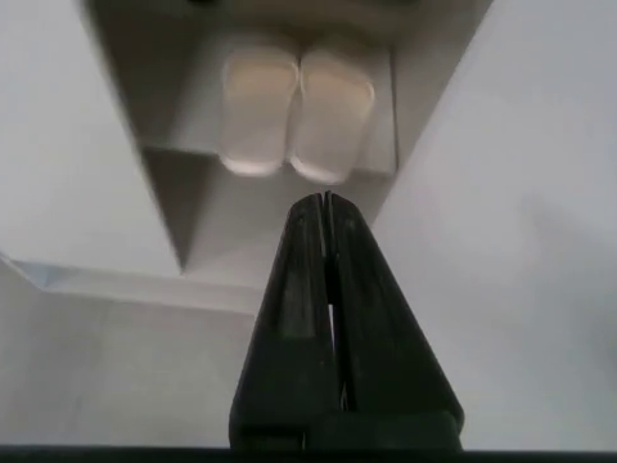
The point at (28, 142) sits 0.426 m from the camera.
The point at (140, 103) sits 0.526 m from the camera.
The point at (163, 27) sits 0.561 m from the camera.
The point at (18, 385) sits 0.677 m from the camera.
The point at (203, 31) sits 0.565 m from the camera.
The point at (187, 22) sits 0.568 m from the camera.
